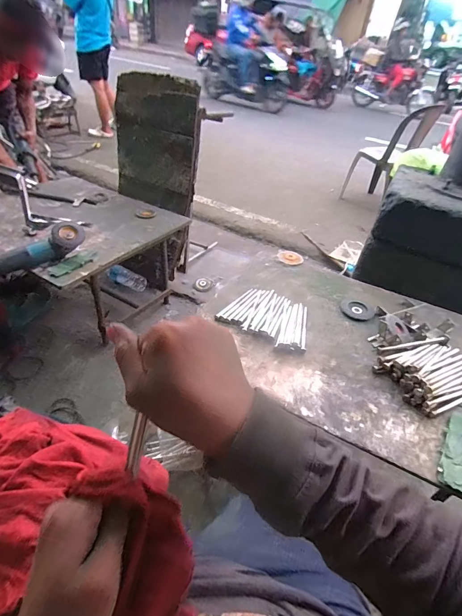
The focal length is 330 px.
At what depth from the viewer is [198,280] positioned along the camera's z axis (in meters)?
1.676

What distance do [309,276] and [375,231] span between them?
26.0 centimetres

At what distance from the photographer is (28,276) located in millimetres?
1497

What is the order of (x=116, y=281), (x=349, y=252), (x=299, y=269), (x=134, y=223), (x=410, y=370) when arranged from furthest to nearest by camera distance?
(x=349, y=252) > (x=116, y=281) > (x=134, y=223) > (x=299, y=269) > (x=410, y=370)

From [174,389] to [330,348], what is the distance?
2.290 feet

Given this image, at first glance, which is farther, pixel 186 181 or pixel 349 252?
pixel 349 252

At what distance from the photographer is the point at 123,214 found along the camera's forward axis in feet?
4.665

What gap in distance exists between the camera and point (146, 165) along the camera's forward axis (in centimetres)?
151.3

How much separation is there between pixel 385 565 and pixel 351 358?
0.650 meters

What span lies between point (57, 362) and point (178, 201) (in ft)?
2.804

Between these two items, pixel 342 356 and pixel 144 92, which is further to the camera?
pixel 144 92

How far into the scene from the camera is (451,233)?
100.7cm

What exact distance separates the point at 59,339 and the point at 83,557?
1.252 metres

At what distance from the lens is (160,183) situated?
1.524 m

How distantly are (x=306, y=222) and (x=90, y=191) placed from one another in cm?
166.4

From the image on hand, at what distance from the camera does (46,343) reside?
1.348 metres

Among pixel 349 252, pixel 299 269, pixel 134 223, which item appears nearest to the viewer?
pixel 299 269

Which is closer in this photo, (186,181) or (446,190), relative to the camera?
(446,190)

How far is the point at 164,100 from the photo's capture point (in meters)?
1.345

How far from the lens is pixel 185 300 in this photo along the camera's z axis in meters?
1.616

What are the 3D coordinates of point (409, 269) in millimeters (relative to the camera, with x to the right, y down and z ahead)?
(596, -128, 1113)

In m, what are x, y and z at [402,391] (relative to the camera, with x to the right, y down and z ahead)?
(0.393, 0.191, 0.760)

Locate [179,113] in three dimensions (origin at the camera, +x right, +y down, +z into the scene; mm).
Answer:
(-208, -782, 1339)
